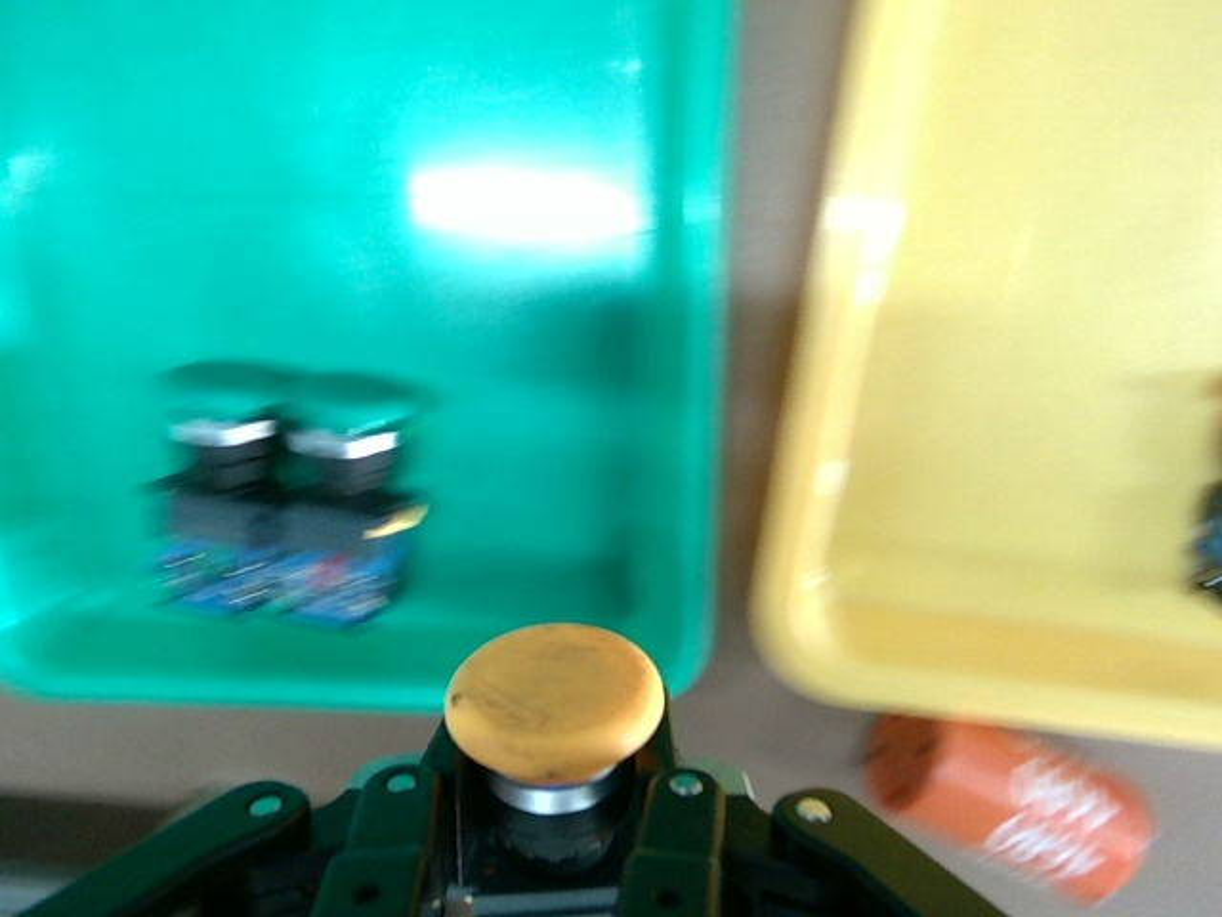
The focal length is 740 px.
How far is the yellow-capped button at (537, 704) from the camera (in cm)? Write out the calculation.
Actual size ≈ 3.7 cm
Edge pixels: (445, 704), (663, 704)
Size in the image = 663 - 445 = 218 px
Depth = focal length × actual size / size in the image = 740 × 3.7 / 218 = 12.6 cm
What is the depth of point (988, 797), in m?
0.239
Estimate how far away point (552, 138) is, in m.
0.227
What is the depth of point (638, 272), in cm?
23.6
